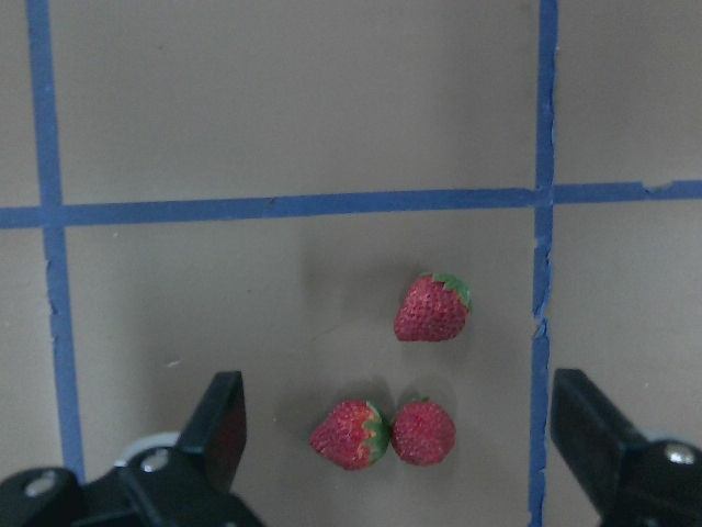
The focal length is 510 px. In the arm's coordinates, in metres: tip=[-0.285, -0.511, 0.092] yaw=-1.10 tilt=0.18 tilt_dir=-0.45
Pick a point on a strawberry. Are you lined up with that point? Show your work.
Strawberry: at (437, 306)
Going straight down, the gripper lands at: (359, 319)
Gap right in the image ≈ 0.032 m
Gap up in the image ≈ 0.011 m
Image right, in the arm's axes = (cos(yaw), sin(yaw)) = (cos(-1.10), sin(-1.10)) = (0.454, -0.891)
Image up, in the arm's axes = (-sin(yaw), cos(yaw)) = (0.891, 0.454)
Move = gap right × image right + gap up × image up = 0.032 × (0.454, -0.891) + 0.011 × (0.891, 0.454) = (0.024, -0.024) m
Target = tip + move = (-0.285, -0.511) + (0.024, -0.024) = (-0.261, -0.535) m
Distance to move = √(0.024² + (-0.024)²) = 0.034 m
Lined up (within 0.02 m)? 0.034 ≥ 0.02, so no
